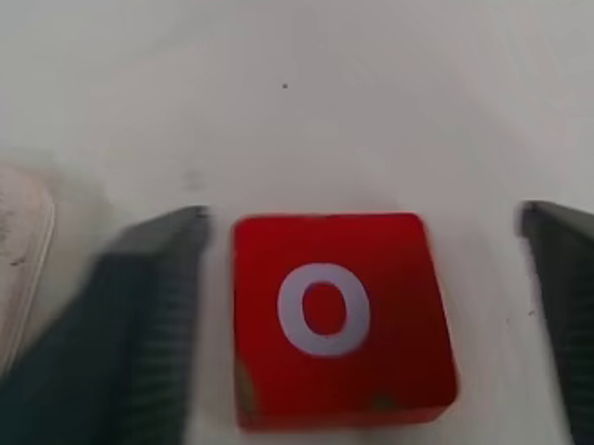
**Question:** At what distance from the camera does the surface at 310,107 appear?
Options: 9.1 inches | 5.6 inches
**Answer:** 5.6 inches

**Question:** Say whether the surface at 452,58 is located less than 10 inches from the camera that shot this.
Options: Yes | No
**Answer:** Yes

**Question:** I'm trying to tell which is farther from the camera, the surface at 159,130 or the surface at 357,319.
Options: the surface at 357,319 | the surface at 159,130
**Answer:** the surface at 159,130

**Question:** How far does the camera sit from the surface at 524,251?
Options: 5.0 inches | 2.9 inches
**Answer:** 5.0 inches

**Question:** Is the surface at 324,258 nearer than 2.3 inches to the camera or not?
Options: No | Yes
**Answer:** No

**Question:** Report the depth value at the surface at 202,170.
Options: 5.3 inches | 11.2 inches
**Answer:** 5.3 inches

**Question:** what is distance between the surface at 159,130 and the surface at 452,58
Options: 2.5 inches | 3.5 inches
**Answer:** 2.5 inches

